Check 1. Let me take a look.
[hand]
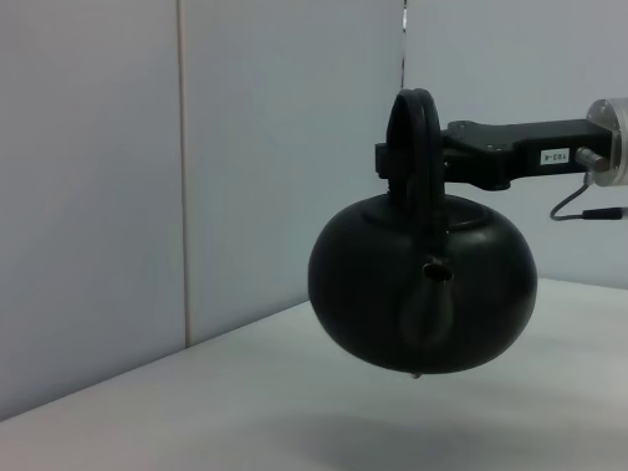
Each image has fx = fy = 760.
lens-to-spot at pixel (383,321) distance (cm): 37.8
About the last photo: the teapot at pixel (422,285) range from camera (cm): 37.1
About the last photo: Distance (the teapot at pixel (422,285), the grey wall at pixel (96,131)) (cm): 28.7
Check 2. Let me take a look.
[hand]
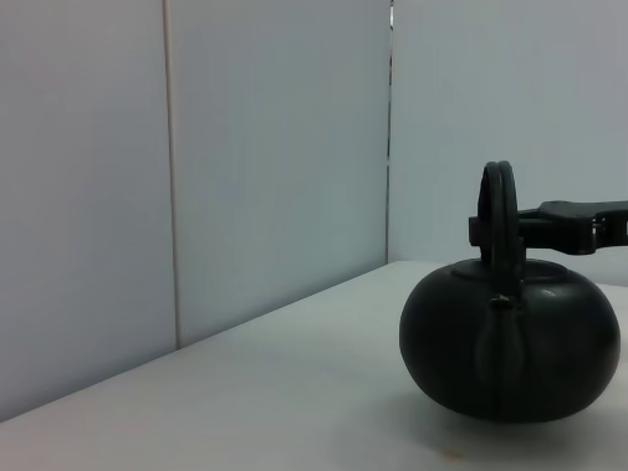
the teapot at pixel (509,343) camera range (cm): 41.6
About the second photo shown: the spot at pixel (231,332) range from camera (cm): 69.4
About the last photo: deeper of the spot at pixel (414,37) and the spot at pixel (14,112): spot at pixel (414,37)
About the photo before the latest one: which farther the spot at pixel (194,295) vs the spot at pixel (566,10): spot at pixel (566,10)
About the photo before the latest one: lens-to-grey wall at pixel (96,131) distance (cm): 54.2
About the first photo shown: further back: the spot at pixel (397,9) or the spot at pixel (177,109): spot at pixel (397,9)
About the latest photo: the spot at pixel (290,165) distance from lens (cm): 76.9
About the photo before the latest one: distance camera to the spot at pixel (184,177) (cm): 62.5
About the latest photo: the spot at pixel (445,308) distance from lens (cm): 44.0
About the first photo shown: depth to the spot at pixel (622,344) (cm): 65.8
